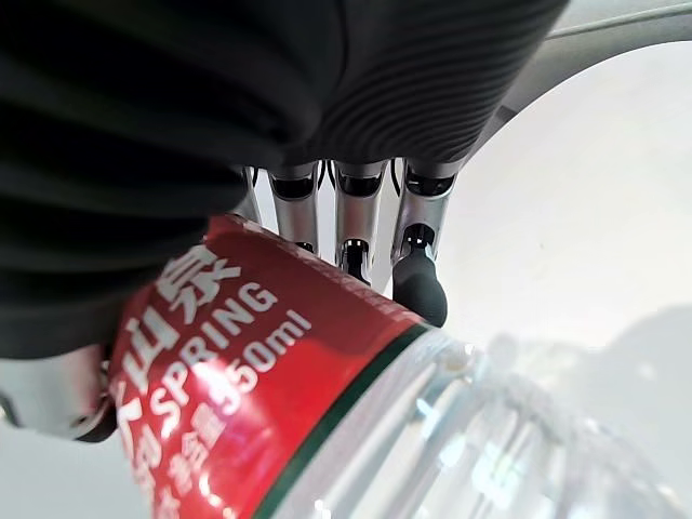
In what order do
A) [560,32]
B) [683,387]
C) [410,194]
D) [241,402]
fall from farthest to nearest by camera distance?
1. [560,32]
2. [683,387]
3. [410,194]
4. [241,402]

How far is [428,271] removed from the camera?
130 mm

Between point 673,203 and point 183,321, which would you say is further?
point 673,203

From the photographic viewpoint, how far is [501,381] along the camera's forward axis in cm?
7.1

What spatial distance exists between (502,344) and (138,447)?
27.8cm

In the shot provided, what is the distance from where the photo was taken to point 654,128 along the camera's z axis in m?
0.21

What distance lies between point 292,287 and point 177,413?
3.5 centimetres

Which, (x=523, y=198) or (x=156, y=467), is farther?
(x=523, y=198)

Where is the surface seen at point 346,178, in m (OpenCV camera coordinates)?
(0.003, -0.032, 0.113)

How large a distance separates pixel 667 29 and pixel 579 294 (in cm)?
27.8

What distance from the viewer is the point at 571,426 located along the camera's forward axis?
0.07 m

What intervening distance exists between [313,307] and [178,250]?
0.03 m

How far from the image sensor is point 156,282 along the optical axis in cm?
7.7

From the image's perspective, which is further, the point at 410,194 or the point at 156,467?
the point at 410,194

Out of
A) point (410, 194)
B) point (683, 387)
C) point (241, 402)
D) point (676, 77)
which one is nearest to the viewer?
point (241, 402)

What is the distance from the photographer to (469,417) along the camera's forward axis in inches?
2.44

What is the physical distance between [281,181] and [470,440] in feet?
0.33

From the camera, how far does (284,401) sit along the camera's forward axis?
0.201 ft

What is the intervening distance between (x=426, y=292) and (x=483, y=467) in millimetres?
73

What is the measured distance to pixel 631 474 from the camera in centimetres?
6.1

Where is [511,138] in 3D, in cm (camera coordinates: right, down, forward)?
(20.1, -15.4, 37.4)

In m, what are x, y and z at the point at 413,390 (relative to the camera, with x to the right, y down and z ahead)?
(0.015, 0.023, 0.062)

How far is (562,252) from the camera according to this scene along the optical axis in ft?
0.82
